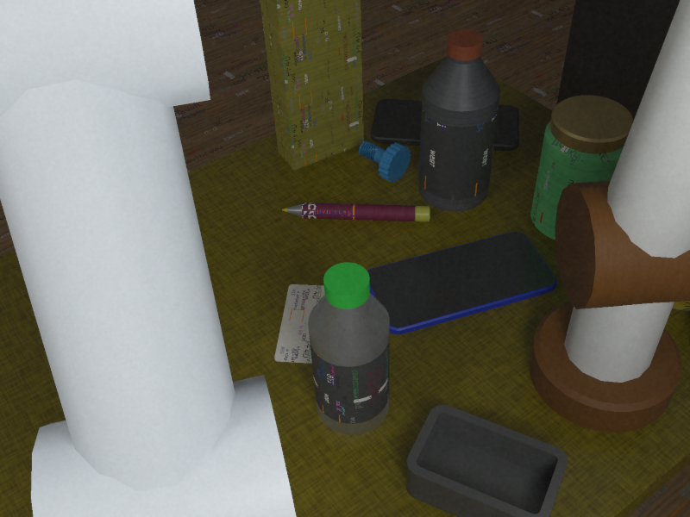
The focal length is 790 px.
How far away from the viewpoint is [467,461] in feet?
1.881

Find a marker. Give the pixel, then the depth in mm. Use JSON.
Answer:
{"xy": [360, 212], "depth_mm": 754}

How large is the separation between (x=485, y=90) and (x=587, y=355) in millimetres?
252

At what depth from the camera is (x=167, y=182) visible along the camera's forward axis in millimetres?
289

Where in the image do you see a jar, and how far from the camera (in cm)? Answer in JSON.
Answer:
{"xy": [577, 151], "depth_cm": 65.9}

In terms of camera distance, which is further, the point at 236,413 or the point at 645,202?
the point at 645,202

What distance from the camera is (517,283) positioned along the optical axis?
68.8 cm

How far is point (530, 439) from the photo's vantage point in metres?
0.549

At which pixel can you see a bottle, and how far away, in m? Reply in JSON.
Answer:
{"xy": [350, 351], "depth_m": 0.526}

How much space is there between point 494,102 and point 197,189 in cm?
31.0

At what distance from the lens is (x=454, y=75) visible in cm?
68.3

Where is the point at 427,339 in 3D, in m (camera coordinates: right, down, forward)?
(0.069, 0.068, 0.658)

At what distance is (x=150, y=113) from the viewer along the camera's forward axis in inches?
11.01

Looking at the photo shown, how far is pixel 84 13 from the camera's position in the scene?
24.5 cm

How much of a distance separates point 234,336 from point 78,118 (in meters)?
0.421

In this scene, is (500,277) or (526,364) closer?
(526,364)

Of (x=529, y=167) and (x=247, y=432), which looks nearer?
(x=247, y=432)

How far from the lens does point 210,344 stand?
0.313 metres

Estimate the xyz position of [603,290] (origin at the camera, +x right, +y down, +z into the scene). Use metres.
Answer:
(0.160, 0.020, 0.490)

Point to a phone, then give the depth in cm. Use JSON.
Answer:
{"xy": [460, 282], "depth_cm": 69.2}

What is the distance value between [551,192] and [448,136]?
104 millimetres
